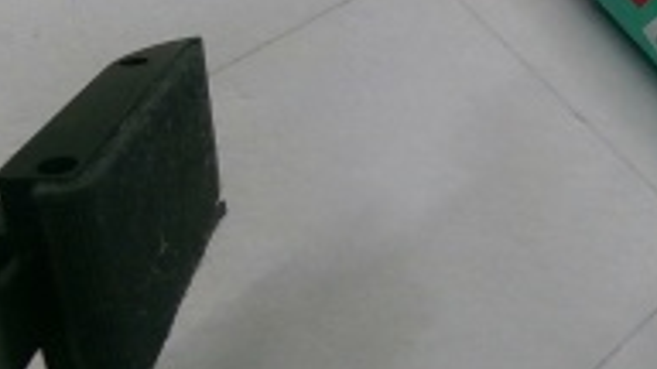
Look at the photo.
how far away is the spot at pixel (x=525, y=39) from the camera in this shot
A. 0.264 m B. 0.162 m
B
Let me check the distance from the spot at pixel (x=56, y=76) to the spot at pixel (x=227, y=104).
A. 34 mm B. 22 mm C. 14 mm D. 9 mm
A
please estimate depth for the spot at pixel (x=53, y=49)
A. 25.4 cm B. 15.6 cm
B
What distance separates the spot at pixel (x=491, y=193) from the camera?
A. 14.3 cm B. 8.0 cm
A
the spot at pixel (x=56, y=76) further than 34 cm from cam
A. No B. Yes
A
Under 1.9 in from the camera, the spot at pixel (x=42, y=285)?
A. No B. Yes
A
